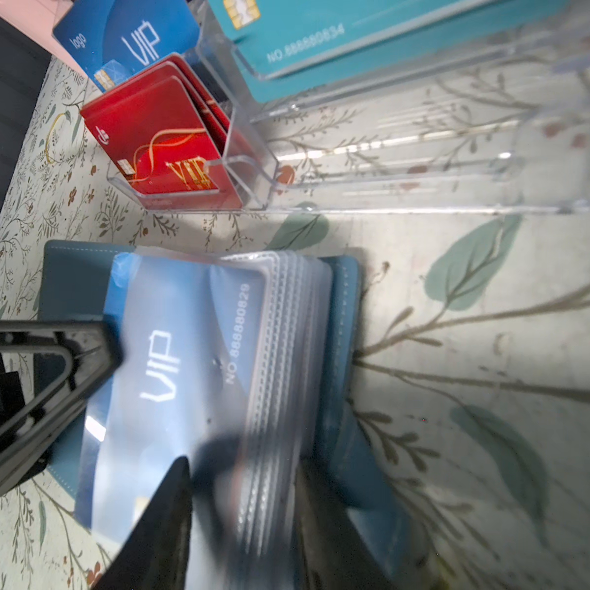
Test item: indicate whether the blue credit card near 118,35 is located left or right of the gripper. Left.
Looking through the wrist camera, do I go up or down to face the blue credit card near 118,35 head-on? Up.
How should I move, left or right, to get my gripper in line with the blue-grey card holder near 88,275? Left.
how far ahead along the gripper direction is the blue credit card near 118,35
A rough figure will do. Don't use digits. Four inches.
